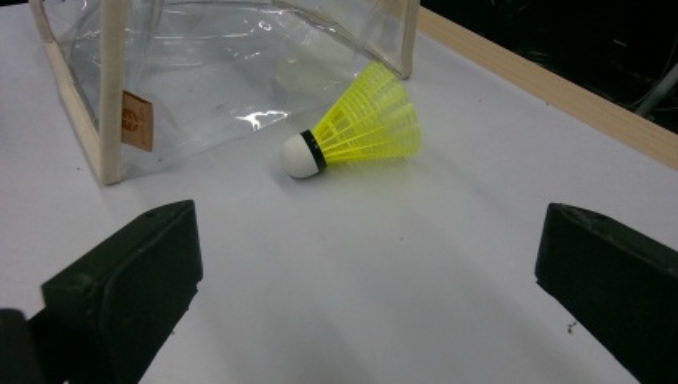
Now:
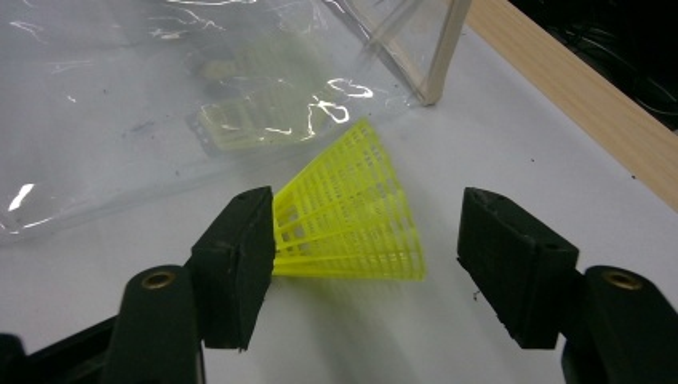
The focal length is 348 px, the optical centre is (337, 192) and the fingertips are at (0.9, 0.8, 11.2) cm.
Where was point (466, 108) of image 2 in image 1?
[430, 78]
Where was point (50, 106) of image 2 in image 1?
[157, 100]
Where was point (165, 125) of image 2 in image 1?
[235, 104]
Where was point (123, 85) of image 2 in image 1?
[200, 86]
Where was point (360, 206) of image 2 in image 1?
[387, 114]
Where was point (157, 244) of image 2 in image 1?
[249, 164]
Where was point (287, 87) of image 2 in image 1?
[307, 76]
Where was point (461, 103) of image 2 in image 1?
[426, 76]
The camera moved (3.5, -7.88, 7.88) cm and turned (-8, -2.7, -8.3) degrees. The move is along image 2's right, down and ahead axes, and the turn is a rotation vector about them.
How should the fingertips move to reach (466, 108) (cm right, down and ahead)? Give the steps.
Match in image 1: (430, 78)
Lens distortion: small
Corrected for the turn = (430, 78) rotated by (8, 2.7, 8.3) degrees = (474, 36)
Parallax in y = 36 - 108 = -72 px
Pixels from centre = 36 - 192 = -156 px
Depth = (focal length · move down - pixels from centre · move ahead) / parallax = (348 · (-7.88) - (-156) · 7.88) / (-72) = (-2742.24 - (-1229.28)) / (-72) = -1512.96 / (-72) = 21.0 cm
Right of the camera = (x - centre x) · depth / focal length = (466 - 337) · 21.0 / 348 = 7.8 cm
Down from the camera = (y - centre y) · depth / focal length = (108 - 192) · 21.0 / 348 = -5.1 cm
From the fingertips = (right, down, depth) - fingertips = (7.8, -5.1, 21.0) - (0.9, 0.8, 11.2) = (6.9, -5.9, 9.8) cm
Would closing now pinch that exact spot? no
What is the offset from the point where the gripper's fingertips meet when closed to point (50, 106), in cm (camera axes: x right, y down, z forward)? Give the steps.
Match in image 1: (157, 100)
Lens distortion: small
Corrected for the turn = (157, 100) rotated by (8, 2.7, 8.3) degrees = (187, 23)
Parallax in x = 187 - 50 = 137 px
Pixels from centre = 187 - 337 = -150 px
Depth = (focal length · move right - pixels from centre · move ahead) / parallax = (348 · 3.5 - (-150) · 7.88) / 137 = (1218 - (-1182)) / 137 = 2400 / 137 = 17.5 cm
Right of the camera ≈ -14.6 cm
Down from the camera ≈ -4.4 cm
From the fingertips = (right, down, depth) - fingertips = (-14.6, -4.4, 17.5) - (0.9, 0.8, 11.2) = (-15.5, -5.2, 6.3) cm
Would closing now pinch that exact spot? no
